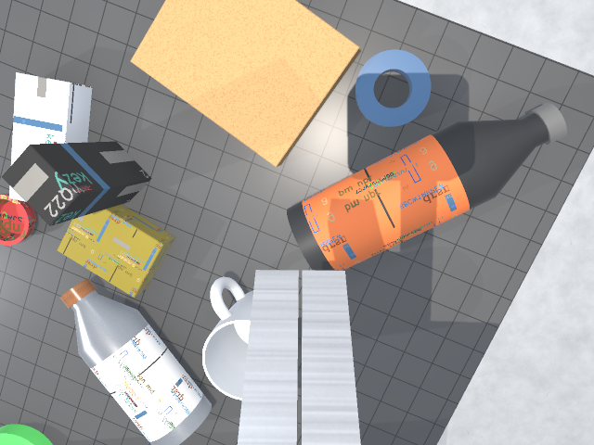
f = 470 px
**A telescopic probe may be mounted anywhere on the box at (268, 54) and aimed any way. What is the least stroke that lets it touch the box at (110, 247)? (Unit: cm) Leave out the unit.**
11.9

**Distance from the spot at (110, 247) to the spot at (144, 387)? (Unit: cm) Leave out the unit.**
13.1

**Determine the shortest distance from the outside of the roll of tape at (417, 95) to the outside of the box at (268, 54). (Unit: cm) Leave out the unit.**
1.0

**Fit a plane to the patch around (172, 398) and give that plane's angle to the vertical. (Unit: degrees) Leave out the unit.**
42

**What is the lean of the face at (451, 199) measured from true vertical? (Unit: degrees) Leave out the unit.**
65

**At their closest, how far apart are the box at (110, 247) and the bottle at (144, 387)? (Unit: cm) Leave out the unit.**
0.9

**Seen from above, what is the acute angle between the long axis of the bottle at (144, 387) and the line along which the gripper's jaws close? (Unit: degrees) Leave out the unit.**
54

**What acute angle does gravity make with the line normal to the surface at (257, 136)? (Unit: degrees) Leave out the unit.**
0

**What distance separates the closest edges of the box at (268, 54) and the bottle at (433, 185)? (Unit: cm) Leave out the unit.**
3.6

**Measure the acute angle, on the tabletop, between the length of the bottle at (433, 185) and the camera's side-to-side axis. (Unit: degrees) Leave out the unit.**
28

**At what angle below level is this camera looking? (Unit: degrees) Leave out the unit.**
78

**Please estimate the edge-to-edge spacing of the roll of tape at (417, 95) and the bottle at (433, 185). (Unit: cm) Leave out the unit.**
1.9

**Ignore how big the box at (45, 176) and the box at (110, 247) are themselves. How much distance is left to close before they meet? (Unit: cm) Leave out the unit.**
0.6

